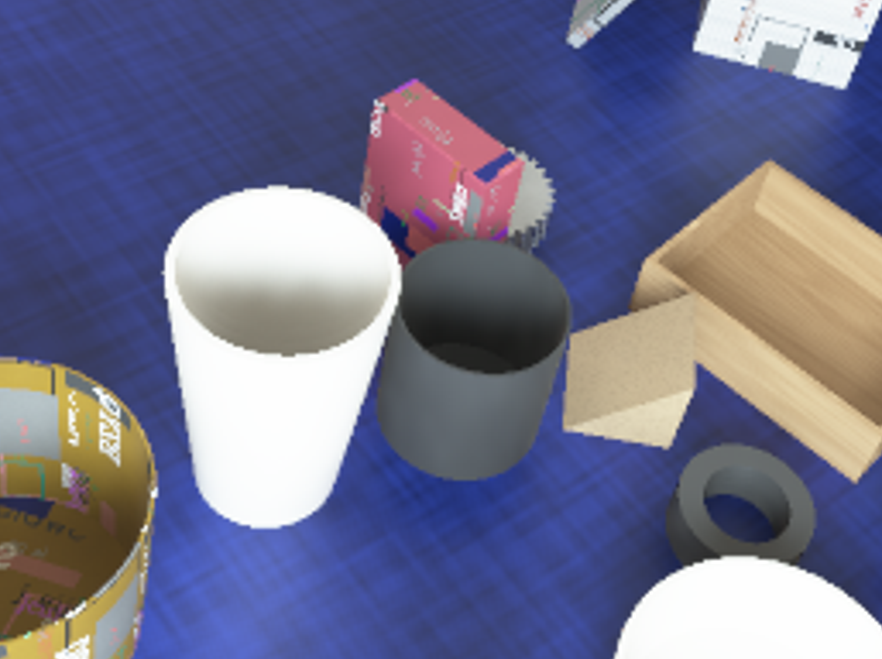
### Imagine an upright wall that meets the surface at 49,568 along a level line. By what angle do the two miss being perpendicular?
0 deg

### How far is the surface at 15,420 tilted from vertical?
3 deg

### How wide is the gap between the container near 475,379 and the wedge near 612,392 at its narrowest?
0.9 cm

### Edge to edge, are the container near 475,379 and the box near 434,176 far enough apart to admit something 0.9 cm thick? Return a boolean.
false

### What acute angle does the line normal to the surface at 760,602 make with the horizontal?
11 deg

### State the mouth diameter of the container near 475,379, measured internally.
5.9 cm

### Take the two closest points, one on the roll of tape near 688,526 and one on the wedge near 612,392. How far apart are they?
1.5 cm

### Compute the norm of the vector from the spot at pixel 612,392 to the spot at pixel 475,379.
8.2 cm

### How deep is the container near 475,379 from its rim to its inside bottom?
5.9 cm

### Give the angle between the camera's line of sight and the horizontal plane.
50 deg

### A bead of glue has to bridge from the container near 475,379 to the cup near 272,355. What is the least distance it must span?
1.3 cm

